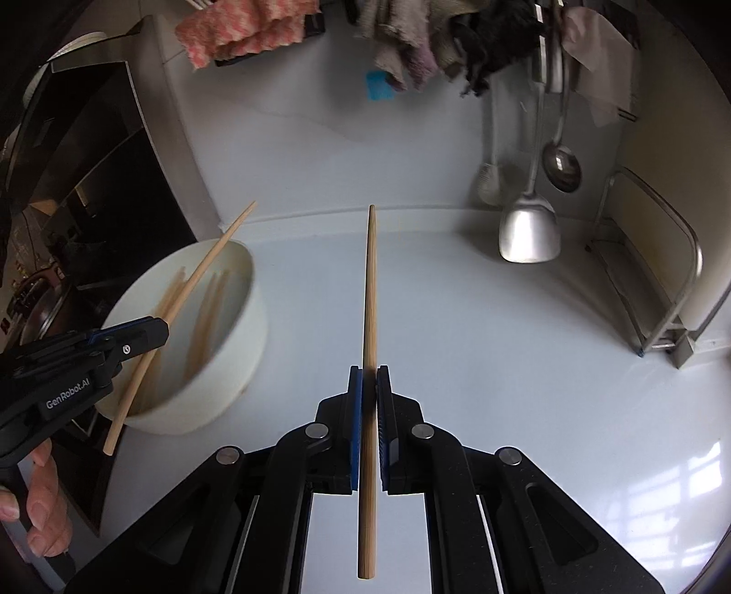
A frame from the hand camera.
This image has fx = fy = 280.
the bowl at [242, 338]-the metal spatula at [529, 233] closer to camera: the bowl
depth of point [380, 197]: 41.8 centimeters
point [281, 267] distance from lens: 42.5 centimeters
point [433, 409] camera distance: 24.7 centimeters
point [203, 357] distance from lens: 28.6 centimeters
